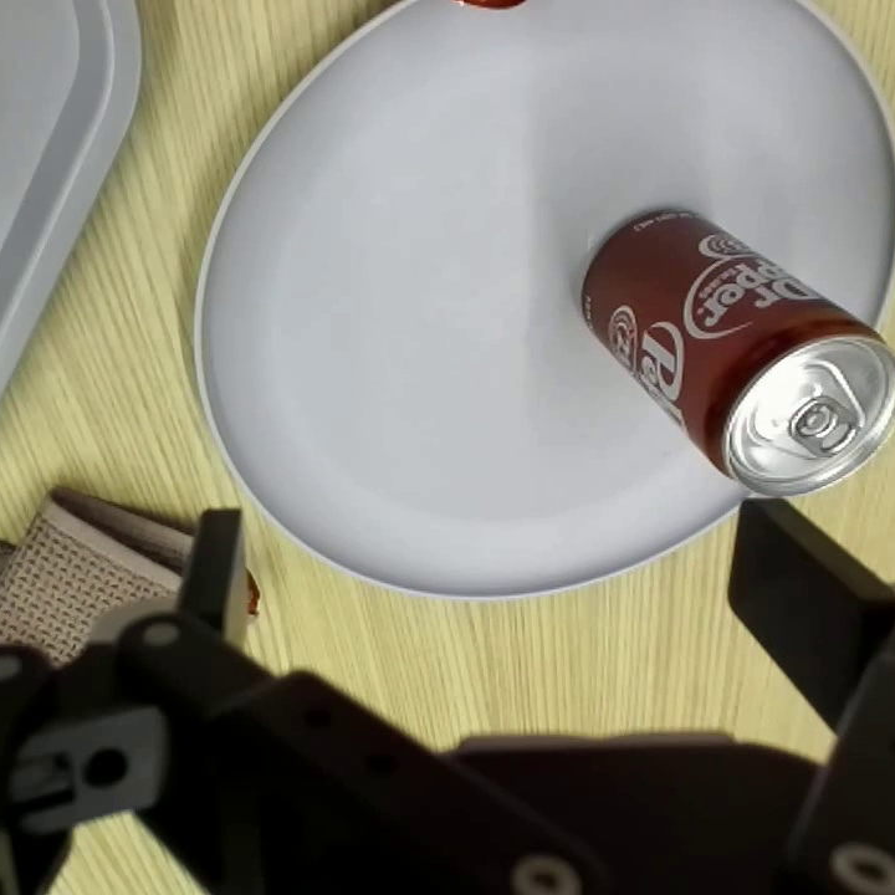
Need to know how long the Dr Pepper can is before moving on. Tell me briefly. 11.2 centimetres end to end.
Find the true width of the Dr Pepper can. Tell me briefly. About 5.5 centimetres, judging by the image.
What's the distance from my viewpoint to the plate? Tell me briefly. Around 34.0 centimetres.
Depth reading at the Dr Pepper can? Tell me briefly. Around 25.5 centimetres.
